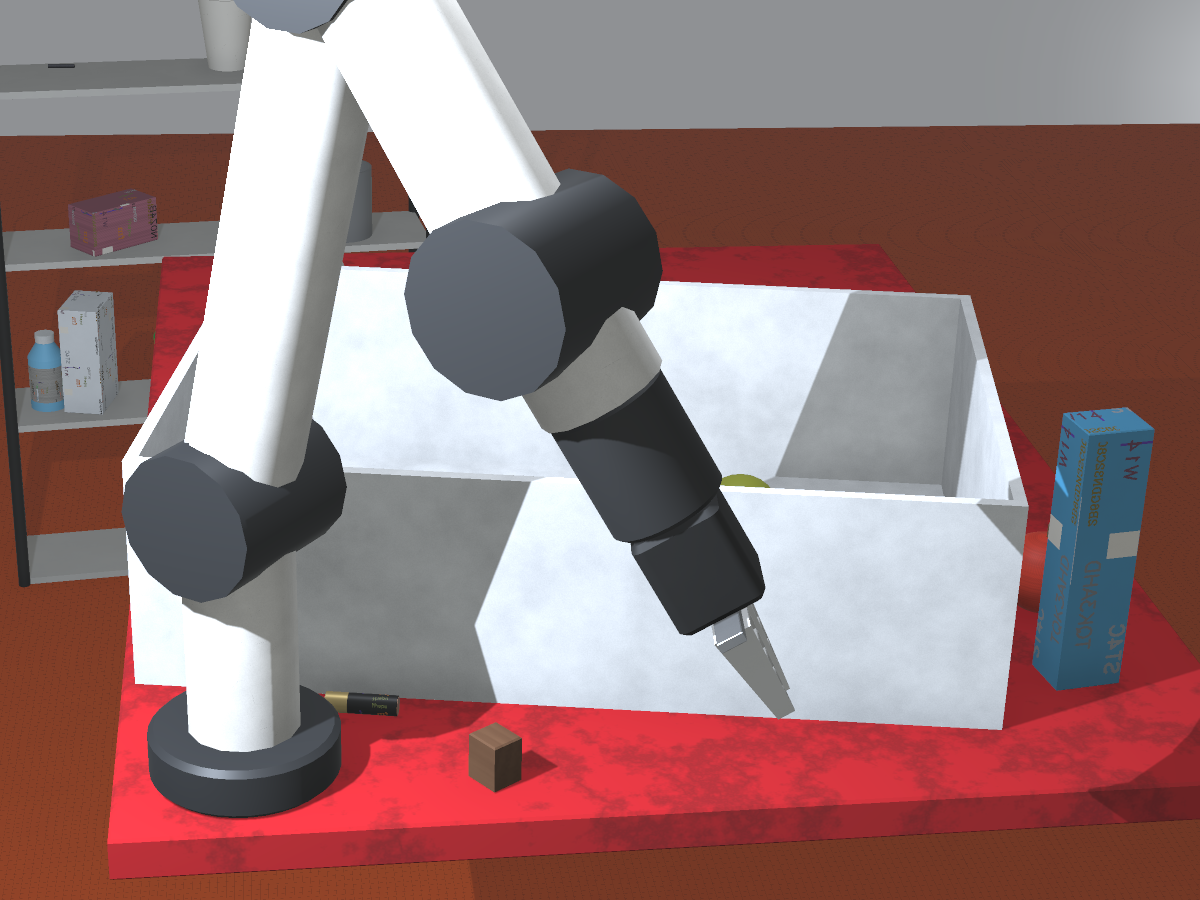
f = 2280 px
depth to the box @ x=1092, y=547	157 cm.
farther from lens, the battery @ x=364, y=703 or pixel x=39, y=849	Pixel x=39, y=849.
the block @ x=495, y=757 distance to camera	146 cm.
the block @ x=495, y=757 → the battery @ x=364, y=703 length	13 cm.
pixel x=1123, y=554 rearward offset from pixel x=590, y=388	42 cm.
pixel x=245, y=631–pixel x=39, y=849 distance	175 cm.
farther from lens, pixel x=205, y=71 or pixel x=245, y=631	Pixel x=205, y=71.
